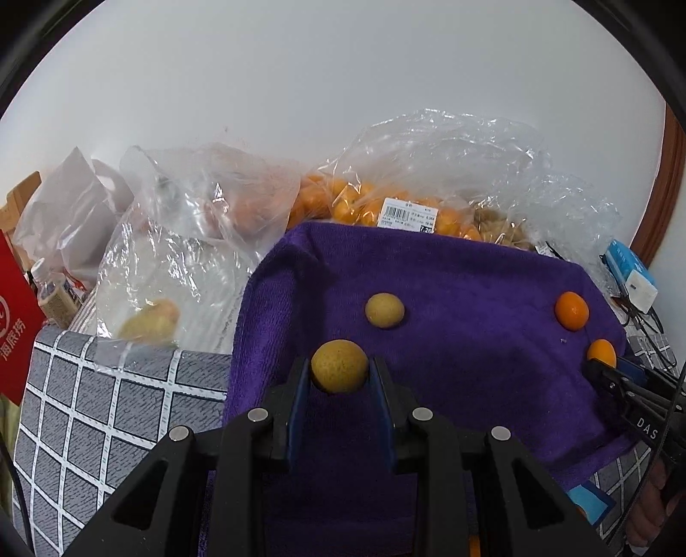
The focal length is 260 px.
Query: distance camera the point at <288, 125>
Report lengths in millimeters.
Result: 287 mm.
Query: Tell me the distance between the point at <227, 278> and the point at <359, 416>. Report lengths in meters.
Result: 0.139 m.
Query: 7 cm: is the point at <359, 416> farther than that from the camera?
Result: Yes.
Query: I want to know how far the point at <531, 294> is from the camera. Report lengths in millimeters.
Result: 213 mm.
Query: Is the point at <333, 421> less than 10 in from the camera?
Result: Yes.
